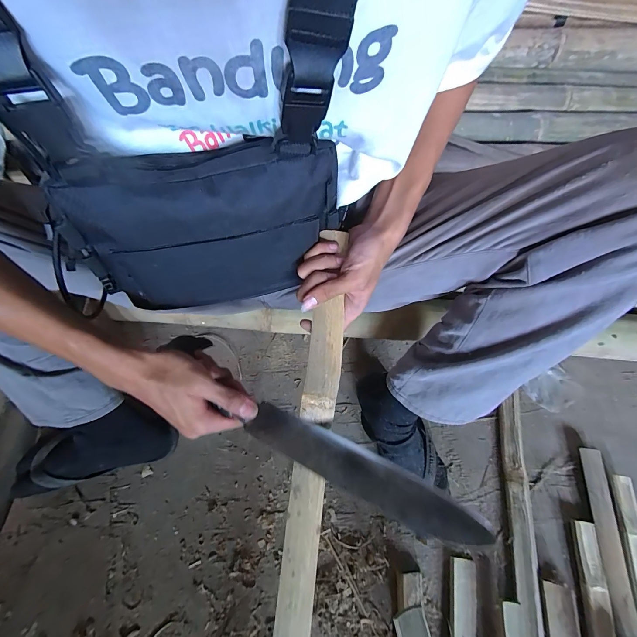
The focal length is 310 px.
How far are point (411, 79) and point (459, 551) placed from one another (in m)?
0.589

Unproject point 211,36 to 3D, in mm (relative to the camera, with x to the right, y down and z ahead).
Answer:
(-62, -163, 179)

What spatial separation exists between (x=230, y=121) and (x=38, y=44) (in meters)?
0.110

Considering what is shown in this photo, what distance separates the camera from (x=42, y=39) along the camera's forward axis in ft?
0.560

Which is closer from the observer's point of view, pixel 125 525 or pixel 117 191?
pixel 117 191

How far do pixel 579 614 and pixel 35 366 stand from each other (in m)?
0.794

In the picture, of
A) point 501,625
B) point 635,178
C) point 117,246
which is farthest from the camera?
point 501,625

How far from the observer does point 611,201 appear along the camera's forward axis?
0.727 feet

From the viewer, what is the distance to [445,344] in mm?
368

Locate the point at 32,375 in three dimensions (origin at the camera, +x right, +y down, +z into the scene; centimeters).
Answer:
(-36.4, 7.3, 39.3)

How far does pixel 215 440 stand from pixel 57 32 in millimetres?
520

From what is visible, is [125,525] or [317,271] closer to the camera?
[317,271]

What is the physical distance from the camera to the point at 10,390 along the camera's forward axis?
42.6 cm

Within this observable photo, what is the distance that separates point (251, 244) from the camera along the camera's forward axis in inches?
11.47

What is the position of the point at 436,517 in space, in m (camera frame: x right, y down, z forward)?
(0.096, 0.161, 0.250)

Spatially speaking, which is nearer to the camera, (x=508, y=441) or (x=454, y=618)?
(x=454, y=618)

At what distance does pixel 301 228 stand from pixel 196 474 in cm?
44.8

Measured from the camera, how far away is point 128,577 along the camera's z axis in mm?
455

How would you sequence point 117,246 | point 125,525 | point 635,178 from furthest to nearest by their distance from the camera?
1. point 125,525
2. point 117,246
3. point 635,178

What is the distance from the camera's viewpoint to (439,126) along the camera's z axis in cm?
30.4

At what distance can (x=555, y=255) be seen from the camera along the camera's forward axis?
0.804ft

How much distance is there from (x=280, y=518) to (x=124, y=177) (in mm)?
500

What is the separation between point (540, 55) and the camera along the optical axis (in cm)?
80.3
